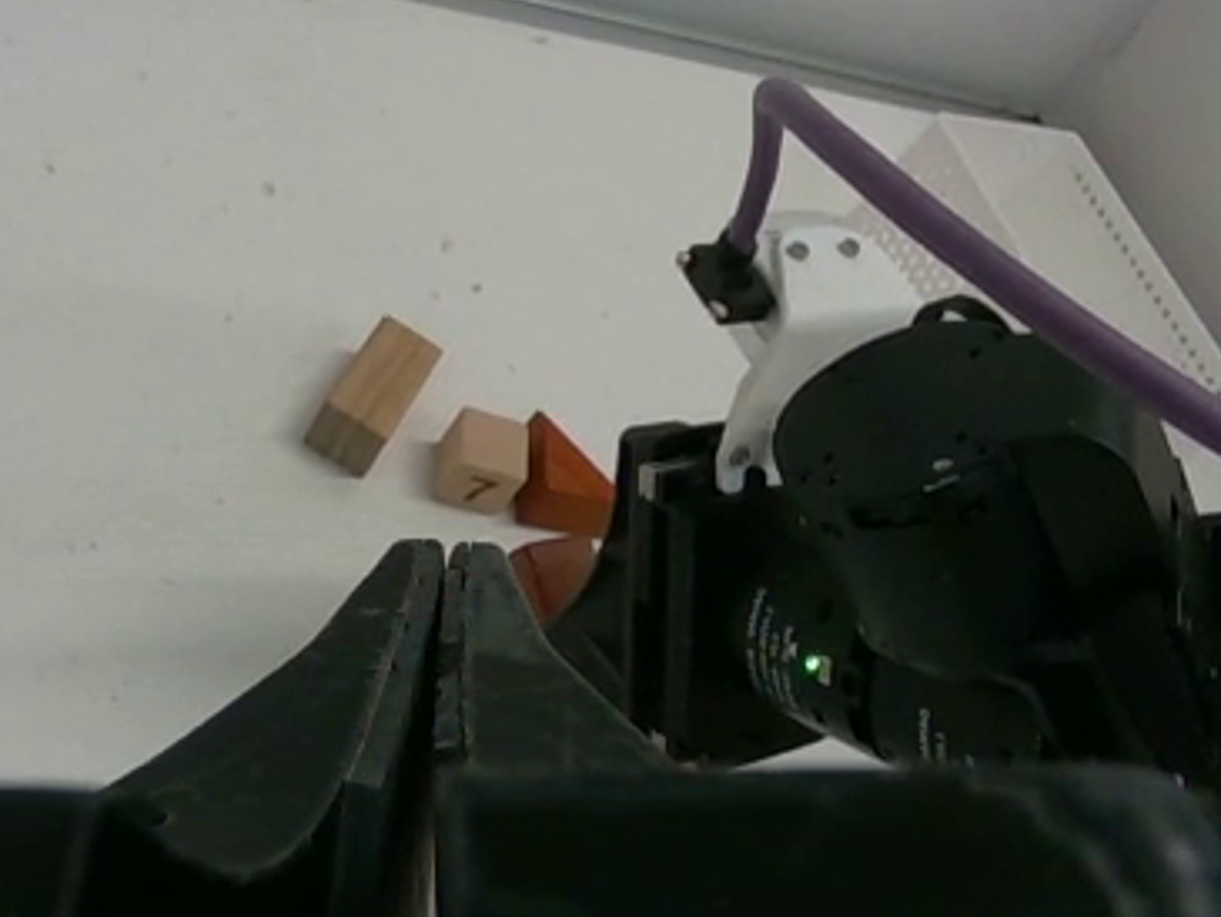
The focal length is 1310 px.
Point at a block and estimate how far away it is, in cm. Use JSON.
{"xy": [362, 413], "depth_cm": 51.1}
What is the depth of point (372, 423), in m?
0.511
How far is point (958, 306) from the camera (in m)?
0.275
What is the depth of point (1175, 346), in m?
0.882
